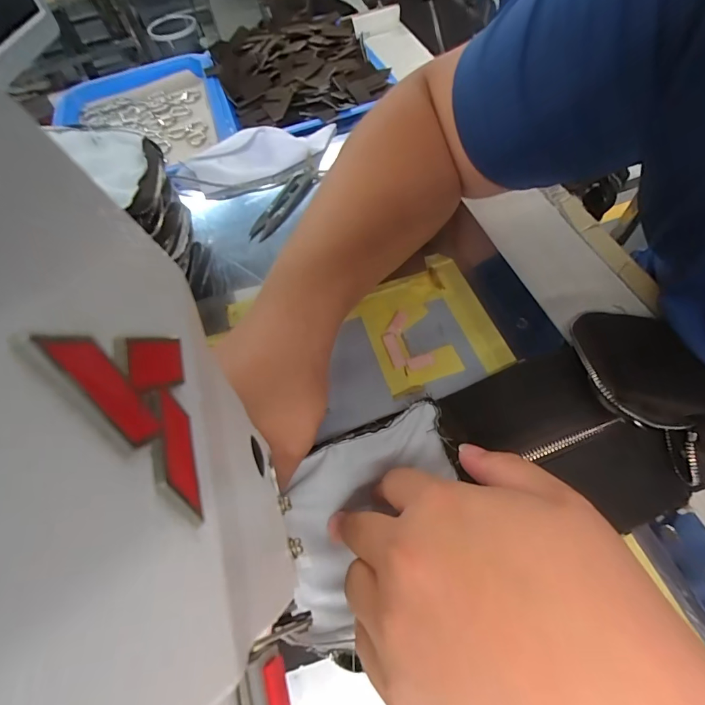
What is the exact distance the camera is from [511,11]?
0.25 m

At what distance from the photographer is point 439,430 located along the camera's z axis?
24.1cm

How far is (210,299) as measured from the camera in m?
0.34

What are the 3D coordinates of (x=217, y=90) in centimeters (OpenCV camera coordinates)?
(-18.0, -35.0, 51.4)

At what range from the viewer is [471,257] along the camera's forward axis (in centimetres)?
38.9

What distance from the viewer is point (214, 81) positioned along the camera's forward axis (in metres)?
0.52

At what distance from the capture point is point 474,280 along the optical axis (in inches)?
15.54

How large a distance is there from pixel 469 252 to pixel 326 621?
33.0cm

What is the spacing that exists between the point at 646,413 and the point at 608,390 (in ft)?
0.07

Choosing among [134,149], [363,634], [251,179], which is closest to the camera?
[363,634]

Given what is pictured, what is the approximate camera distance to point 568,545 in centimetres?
13.4

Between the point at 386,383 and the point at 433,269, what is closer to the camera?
the point at 386,383

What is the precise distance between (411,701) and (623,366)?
231mm

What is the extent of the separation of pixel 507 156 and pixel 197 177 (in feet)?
1.05

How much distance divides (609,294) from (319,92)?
0.40m

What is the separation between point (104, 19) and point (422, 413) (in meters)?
2.79

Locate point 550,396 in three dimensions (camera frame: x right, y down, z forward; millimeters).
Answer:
(127, 28, 247)

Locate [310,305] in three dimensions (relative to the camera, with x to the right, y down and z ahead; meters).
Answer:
(-0.024, -0.027, 0.224)

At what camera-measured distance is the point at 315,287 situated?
0.23 m

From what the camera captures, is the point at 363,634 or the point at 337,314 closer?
the point at 363,634

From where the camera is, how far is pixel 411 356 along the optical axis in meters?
0.30

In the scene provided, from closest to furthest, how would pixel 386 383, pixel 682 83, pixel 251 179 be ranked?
pixel 682 83
pixel 386 383
pixel 251 179

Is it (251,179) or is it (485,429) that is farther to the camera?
(251,179)
